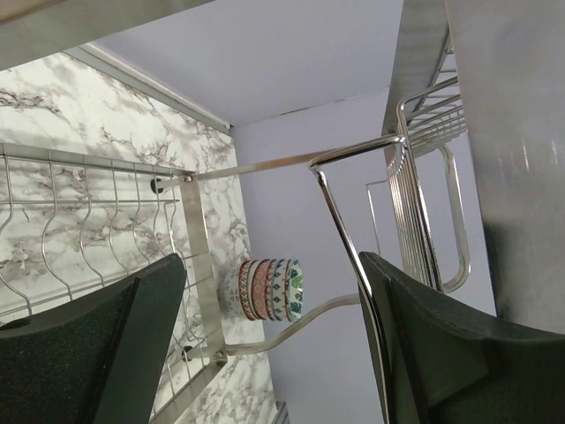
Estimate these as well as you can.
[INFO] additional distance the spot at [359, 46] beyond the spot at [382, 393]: 49.2 centimeters
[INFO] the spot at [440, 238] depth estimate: 80.6 centimeters
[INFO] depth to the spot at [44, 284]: 32.9 centimeters
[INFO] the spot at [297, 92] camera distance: 76.6 centimeters
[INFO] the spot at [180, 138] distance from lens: 62.7 centimeters
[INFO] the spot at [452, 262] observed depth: 79.8 centimeters
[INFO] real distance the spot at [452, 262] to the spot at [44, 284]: 77.8 centimeters
